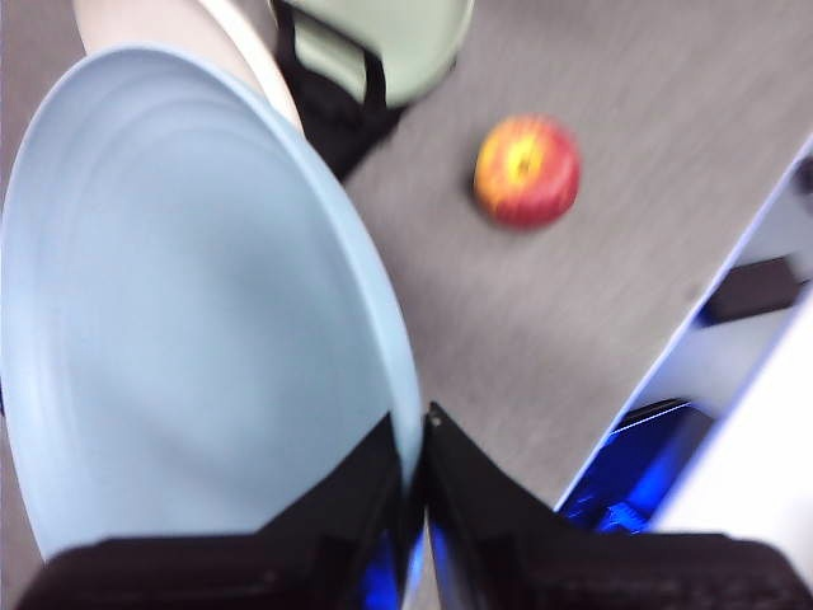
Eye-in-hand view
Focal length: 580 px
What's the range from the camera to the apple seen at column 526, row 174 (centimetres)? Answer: 39.9 centimetres
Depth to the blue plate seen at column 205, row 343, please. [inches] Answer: 7.4 inches
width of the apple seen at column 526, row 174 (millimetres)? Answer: 71 millimetres
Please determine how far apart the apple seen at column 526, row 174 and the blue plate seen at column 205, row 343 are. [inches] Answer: 10.8 inches
